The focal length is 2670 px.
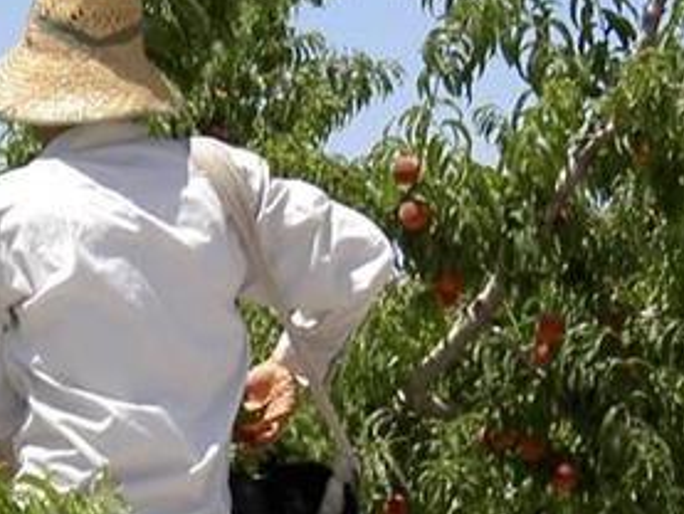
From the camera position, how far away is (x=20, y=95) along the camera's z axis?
3.60m

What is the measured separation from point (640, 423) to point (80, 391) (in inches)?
76.2

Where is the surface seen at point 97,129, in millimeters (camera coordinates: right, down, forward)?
(-325, -169, 3569)

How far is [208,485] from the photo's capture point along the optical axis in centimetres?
348

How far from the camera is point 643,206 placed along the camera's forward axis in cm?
511

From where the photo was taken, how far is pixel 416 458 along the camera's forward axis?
5.05 metres

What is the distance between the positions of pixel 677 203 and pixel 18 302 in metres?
1.87

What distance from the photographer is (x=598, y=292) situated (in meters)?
5.18

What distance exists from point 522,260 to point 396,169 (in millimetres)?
320

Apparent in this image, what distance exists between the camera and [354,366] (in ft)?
15.9

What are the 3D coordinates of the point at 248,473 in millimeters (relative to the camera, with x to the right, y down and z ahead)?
(-137, 316, 3905)

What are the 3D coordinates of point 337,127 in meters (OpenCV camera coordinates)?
(-0.01, -0.27, 5.55)

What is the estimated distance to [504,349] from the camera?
5.18 m

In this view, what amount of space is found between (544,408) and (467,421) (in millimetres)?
174

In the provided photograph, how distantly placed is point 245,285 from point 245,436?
250mm

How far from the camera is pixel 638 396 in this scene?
5148mm

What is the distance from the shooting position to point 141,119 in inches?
143
